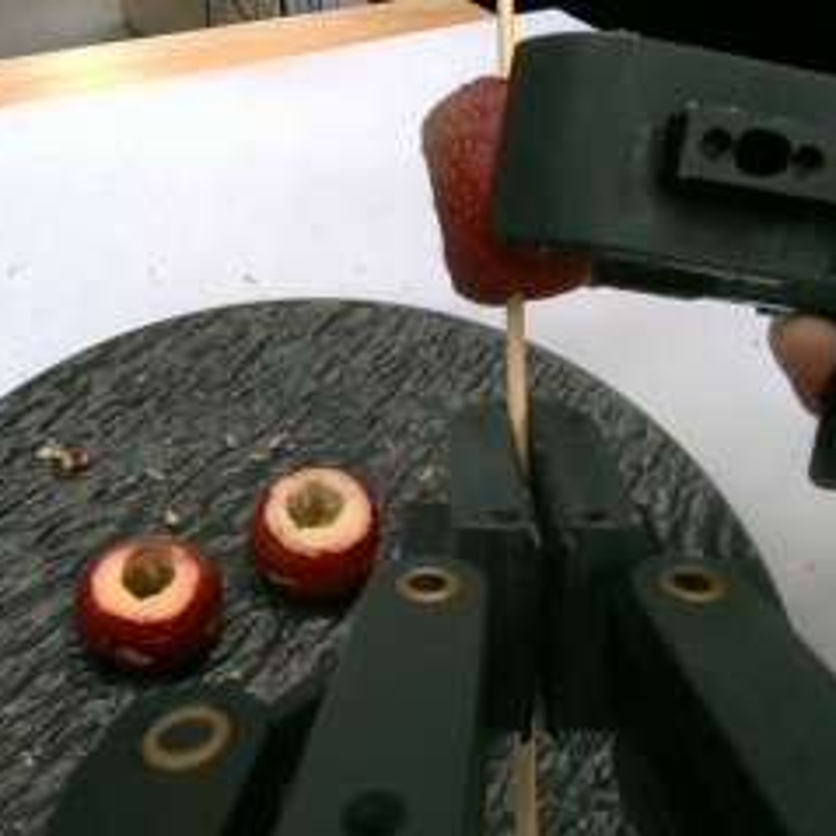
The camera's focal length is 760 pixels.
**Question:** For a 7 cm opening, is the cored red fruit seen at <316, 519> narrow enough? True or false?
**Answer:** true

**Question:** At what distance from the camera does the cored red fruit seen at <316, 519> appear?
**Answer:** 17.9 cm

